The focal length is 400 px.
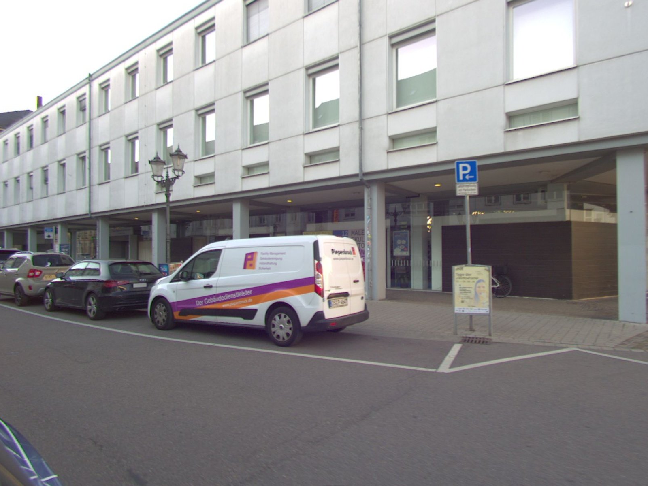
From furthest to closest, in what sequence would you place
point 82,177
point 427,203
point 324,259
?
point 82,177 → point 427,203 → point 324,259

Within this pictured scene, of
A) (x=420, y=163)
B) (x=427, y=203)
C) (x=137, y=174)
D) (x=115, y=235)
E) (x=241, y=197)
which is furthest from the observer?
(x=115, y=235)

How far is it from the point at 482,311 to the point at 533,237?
5635 millimetres

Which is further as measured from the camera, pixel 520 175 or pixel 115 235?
pixel 115 235

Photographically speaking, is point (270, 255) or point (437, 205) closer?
point (270, 255)

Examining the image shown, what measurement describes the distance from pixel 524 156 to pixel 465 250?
4.44 m

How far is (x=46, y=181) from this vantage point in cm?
2974

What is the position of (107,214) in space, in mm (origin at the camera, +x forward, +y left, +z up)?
(22863, 12032, 1570)

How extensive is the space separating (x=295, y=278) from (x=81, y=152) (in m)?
24.0

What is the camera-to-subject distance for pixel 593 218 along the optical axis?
1195cm

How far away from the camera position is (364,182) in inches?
465

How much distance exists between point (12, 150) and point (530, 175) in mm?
39253

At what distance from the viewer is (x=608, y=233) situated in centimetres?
1187

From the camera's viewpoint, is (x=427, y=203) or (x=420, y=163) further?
(x=427, y=203)

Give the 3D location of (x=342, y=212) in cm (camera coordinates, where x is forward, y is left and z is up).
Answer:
(1997, -94, 150)

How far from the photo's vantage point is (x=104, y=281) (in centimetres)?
935

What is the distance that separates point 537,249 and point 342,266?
7.63 m

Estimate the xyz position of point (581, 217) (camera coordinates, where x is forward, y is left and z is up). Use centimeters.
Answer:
(1171, -763, 73)

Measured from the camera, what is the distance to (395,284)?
15431mm

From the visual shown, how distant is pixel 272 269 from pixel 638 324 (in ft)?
24.0

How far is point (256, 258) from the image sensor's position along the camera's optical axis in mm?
7001

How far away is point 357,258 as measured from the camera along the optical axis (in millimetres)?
7366

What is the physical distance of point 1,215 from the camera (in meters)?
35.8
